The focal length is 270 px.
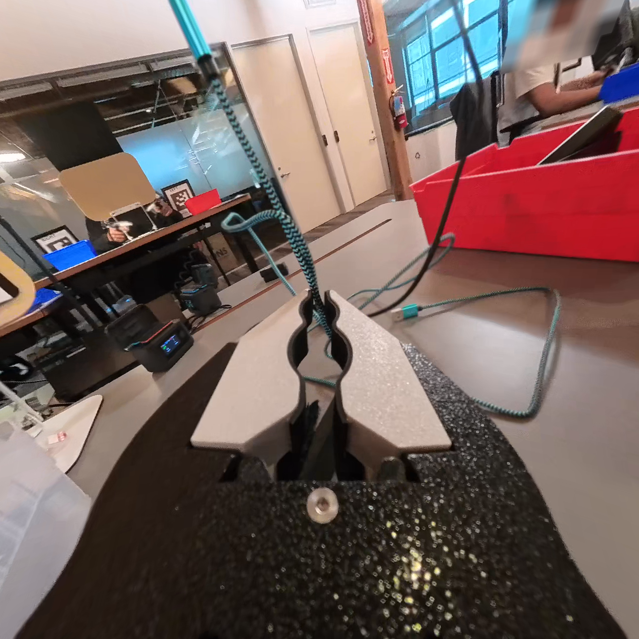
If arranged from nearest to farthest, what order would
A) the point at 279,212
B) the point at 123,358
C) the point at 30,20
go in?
the point at 279,212 → the point at 123,358 → the point at 30,20

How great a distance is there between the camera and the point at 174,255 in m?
1.646

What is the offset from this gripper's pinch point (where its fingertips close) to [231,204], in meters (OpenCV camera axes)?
(-0.524, -0.672, 1.449)

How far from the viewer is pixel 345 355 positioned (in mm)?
98

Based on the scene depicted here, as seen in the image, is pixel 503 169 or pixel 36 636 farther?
pixel 503 169

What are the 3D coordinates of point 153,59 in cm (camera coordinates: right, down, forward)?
(-180.4, -282.5, 291.5)

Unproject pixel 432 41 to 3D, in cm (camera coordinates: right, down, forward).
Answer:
(177.3, -435.5, 419.4)

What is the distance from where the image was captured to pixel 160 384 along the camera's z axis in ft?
1.234

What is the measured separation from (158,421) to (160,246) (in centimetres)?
181.5

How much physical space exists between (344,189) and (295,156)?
0.967m

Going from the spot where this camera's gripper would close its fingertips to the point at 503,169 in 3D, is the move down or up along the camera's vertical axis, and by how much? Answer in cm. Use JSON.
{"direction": "up", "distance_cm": 24.8}

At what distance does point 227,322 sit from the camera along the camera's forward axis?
1.575 feet

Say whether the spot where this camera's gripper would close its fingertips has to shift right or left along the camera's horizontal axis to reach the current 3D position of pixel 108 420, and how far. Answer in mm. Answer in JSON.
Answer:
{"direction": "left", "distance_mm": 271}

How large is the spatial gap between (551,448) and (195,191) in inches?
161.03

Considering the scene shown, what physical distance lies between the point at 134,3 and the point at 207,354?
4337mm

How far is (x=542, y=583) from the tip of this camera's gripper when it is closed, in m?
0.129

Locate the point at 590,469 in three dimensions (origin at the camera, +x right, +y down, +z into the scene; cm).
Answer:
(14.2, 7.9, 14.1)

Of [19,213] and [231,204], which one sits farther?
[19,213]

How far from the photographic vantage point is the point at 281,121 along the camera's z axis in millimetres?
3801

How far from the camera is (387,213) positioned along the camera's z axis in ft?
2.442

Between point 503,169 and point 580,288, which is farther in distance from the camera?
point 503,169

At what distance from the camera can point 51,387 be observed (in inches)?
20.11

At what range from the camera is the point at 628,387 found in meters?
0.168

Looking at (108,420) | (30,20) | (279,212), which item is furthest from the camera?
(30,20)

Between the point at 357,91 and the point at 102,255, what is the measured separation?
4.750 metres

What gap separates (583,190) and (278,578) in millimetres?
365

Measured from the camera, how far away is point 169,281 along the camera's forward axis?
176.3cm
